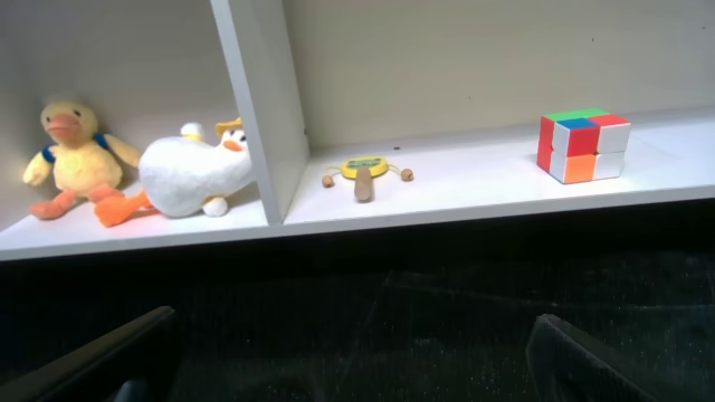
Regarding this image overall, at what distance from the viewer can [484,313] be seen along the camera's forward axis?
320 mm

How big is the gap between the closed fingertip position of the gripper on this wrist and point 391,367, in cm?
20.9

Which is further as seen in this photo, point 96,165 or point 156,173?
point 96,165

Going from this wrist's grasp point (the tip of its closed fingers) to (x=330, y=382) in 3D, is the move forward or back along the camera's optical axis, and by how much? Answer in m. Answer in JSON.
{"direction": "forward", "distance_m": 0.180}

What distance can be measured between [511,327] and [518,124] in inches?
10.83

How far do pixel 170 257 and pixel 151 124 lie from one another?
16.9cm

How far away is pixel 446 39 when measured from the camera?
419 mm

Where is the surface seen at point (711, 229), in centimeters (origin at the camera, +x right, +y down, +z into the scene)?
(37.1, 2.6, 38.0)

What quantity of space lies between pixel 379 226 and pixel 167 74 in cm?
31.4

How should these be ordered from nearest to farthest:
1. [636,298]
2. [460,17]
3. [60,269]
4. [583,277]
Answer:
1. [636,298]
2. [583,277]
3. [460,17]
4. [60,269]

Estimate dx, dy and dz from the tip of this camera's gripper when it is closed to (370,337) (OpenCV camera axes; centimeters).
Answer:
(1.2, 8.4, 21.3)

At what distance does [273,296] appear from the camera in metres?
0.38

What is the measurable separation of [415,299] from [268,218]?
0.512 ft

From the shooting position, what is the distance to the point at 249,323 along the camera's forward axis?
1.137ft

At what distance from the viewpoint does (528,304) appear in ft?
1.06

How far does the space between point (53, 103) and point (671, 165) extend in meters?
0.67

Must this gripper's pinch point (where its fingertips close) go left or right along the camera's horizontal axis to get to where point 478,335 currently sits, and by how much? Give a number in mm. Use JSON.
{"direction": "right", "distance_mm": 101}

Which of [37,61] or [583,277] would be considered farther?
[37,61]

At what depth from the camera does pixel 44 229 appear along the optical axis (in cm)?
37.7

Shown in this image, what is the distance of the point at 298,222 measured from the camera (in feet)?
1.04

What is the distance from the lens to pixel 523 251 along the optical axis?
0.39 metres

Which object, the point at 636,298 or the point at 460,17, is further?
the point at 460,17

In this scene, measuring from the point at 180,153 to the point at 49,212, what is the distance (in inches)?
7.61

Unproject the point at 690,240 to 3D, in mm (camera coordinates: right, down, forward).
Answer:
(340, 37, 368)

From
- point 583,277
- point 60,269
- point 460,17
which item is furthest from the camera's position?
point 60,269

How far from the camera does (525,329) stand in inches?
11.76

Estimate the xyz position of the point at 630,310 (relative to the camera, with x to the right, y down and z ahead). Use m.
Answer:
(0.228, 0.088, 0.301)
